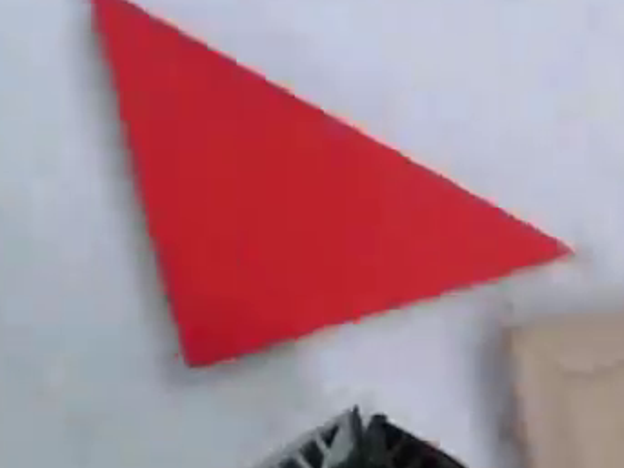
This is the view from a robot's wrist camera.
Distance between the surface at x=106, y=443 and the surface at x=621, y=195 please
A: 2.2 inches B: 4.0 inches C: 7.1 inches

B: 4.0 inches

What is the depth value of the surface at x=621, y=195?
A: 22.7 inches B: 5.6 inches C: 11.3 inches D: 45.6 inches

B: 5.6 inches

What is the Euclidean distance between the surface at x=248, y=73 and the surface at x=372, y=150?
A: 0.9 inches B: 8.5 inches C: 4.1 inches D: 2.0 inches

A: 0.9 inches

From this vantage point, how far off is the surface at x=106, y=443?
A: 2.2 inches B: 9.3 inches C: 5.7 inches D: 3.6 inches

C: 5.7 inches

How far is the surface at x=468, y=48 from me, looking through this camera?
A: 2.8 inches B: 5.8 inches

B: 5.8 inches

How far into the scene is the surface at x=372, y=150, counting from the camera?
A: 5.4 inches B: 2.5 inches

A: 5.4 inches

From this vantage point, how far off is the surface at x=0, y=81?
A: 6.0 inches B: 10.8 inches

A: 6.0 inches

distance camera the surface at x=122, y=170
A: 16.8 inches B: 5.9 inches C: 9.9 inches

B: 5.9 inches

